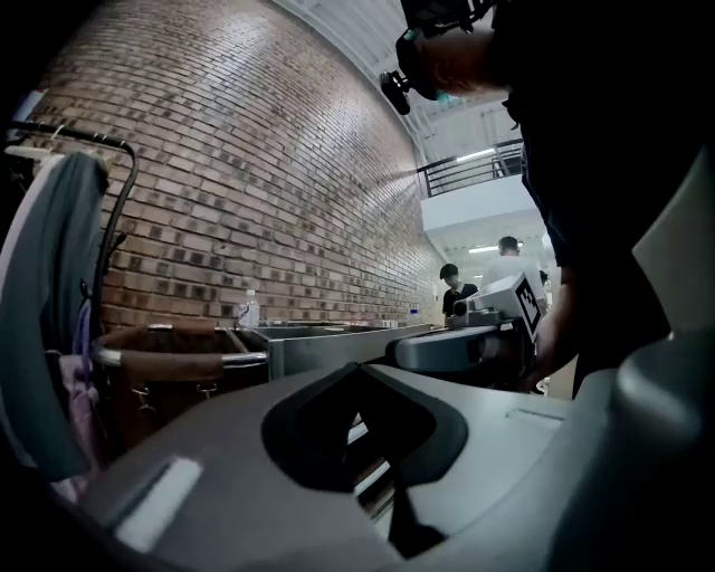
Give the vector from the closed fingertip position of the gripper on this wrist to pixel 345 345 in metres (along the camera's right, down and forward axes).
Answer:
(-0.035, 0.088, 0.267)

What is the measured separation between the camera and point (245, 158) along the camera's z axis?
60.7cm

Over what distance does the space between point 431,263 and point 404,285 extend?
138.4cm

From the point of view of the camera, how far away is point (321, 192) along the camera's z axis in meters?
0.981

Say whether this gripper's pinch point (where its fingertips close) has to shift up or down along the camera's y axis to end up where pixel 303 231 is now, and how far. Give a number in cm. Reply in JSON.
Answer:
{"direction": "up", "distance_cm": 34.2}

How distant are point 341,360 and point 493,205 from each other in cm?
291.0

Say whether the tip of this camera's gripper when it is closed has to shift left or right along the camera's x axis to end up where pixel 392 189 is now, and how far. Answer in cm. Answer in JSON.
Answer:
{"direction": "right", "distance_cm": 42.0}

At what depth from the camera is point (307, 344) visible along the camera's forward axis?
1.007ft

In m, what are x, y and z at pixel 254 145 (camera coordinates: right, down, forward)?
(-0.528, -0.714, 0.634)

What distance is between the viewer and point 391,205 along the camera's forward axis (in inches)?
70.11

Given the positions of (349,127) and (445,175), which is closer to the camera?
(349,127)

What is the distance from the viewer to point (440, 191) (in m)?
2.821

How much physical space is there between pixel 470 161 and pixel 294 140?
323.4 cm

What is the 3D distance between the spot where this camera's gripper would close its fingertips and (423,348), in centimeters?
4.9

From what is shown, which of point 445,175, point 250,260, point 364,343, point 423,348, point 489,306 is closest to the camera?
point 423,348

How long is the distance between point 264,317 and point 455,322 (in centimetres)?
72.1

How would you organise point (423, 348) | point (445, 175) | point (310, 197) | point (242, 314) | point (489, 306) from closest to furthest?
1. point (423, 348)
2. point (489, 306)
3. point (242, 314)
4. point (310, 197)
5. point (445, 175)

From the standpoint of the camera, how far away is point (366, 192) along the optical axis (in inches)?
55.16

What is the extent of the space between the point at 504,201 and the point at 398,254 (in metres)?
1.902

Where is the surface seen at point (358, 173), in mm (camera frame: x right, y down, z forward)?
(6, -980, 1324)

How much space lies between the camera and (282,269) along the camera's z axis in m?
0.761

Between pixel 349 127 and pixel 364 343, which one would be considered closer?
pixel 364 343

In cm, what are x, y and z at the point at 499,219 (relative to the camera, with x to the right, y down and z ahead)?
(216.5, -99.7, 201.5)

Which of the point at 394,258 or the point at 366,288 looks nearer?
the point at 366,288

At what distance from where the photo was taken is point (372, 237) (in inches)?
55.15

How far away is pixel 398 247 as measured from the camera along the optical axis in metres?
1.793

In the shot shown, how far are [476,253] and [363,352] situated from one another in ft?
13.922
